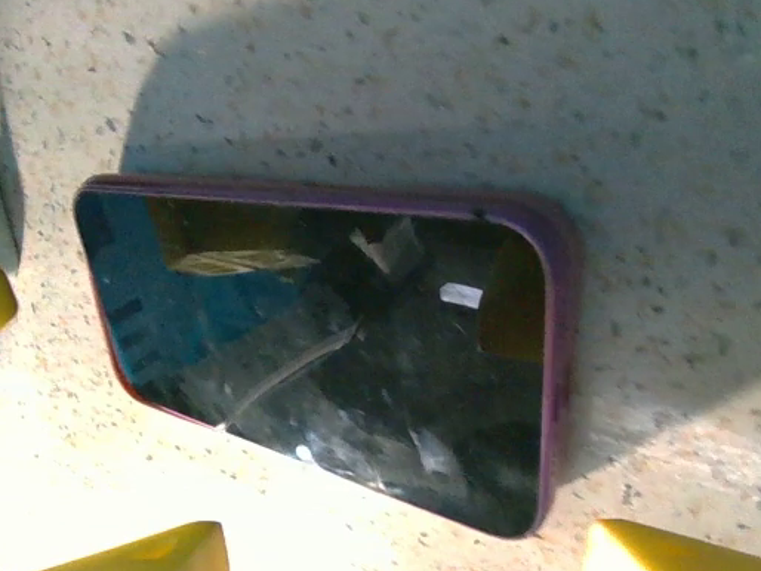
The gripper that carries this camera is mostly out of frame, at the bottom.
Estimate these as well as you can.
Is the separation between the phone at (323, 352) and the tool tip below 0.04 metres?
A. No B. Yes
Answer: A.
